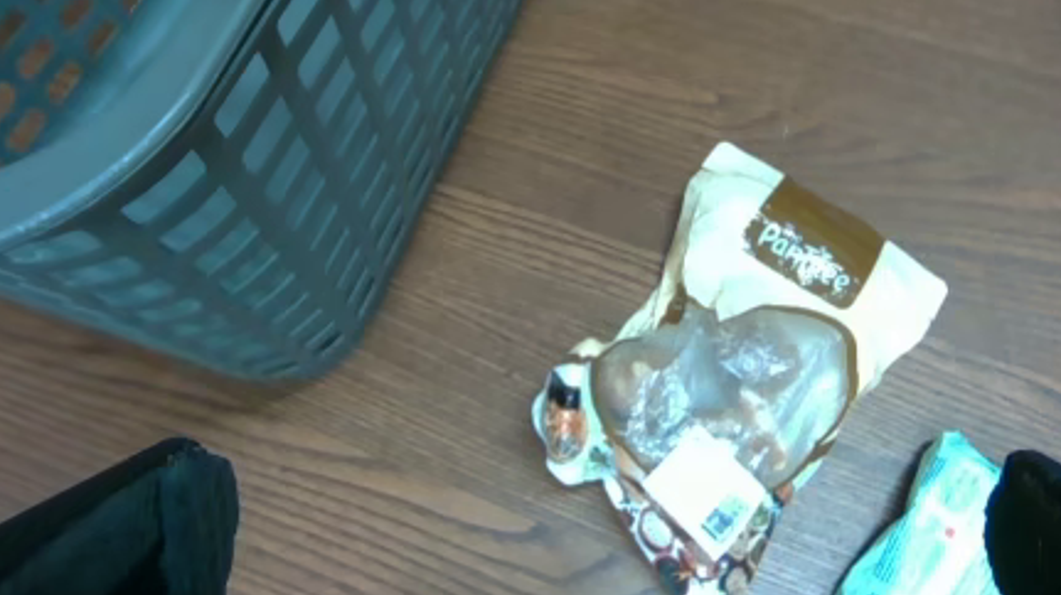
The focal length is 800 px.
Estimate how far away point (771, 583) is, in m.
0.388
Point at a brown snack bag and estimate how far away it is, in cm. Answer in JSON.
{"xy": [690, 411], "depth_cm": 39.0}
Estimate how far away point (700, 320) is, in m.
0.415
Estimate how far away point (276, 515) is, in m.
0.406
